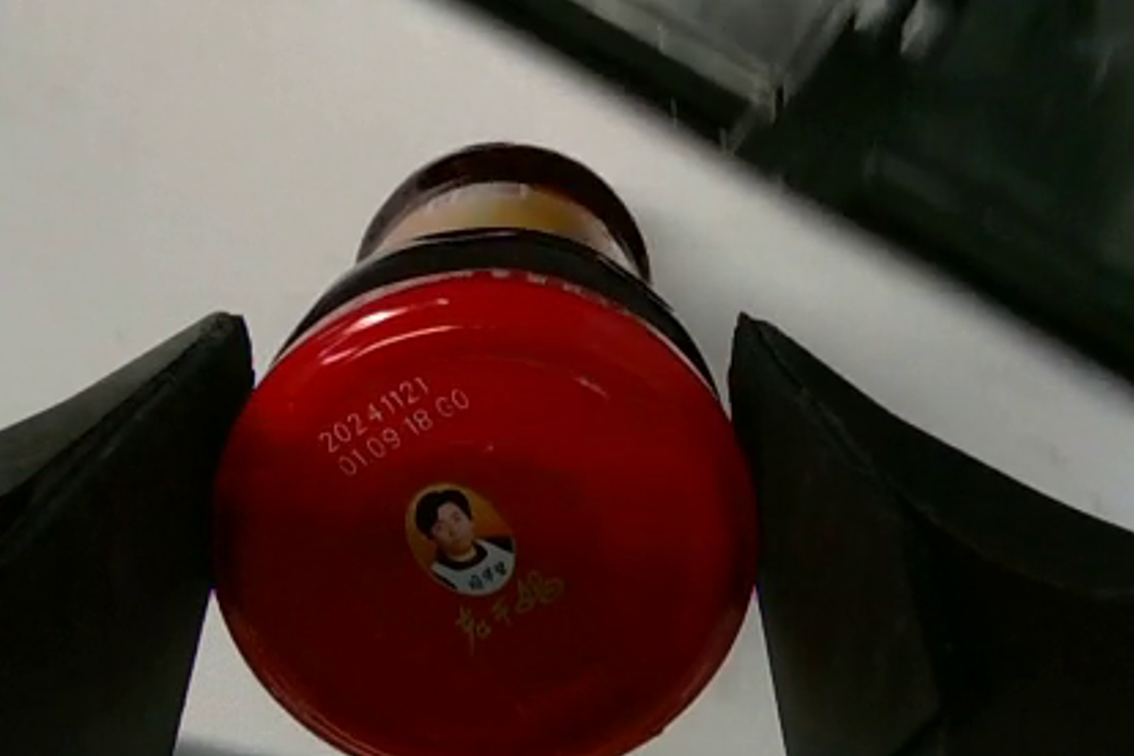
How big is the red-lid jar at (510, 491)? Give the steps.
Physical size: about 6.3 cm
Endpoints: (335, 742), (650, 294)
Size in the image = sqrt((650 - 335)^2 + (742 - 294)^2) = 548 px
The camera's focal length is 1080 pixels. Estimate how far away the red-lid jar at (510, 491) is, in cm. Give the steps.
Depth = focal length * physical size / size in the image = 1080 * 6.3 / 548 = 12.4 cm
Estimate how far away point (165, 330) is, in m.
0.347
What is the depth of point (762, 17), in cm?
30.5
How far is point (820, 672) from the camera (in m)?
0.099
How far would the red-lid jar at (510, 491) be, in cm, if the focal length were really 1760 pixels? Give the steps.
Depth = focal length * physical size / size in the image = 1760 * 6.3 / 548 = 20.2 cm
